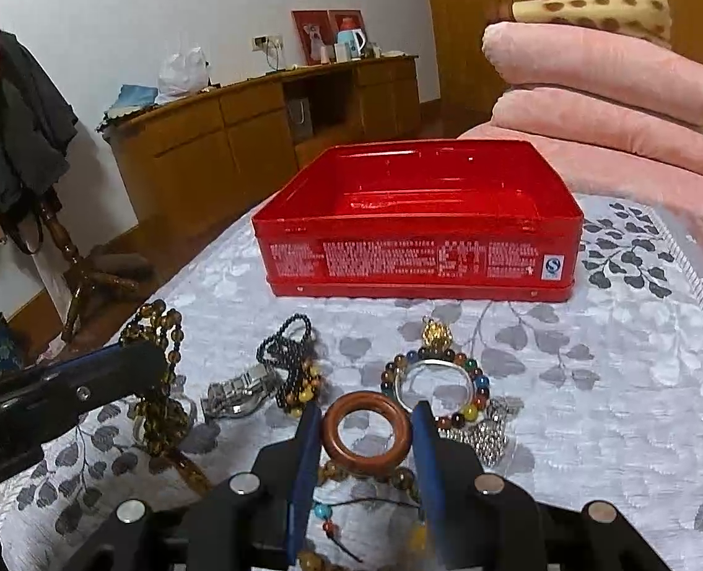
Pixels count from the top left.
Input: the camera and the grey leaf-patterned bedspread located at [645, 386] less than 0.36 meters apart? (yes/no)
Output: Yes
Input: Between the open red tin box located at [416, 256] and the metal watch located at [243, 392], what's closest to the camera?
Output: The metal watch
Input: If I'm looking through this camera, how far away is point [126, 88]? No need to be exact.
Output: 142 centimeters
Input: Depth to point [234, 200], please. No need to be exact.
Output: 173 centimeters
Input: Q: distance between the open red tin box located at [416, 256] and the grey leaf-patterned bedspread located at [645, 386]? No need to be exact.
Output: 18 centimeters
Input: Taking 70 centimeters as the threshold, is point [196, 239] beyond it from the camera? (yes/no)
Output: Yes
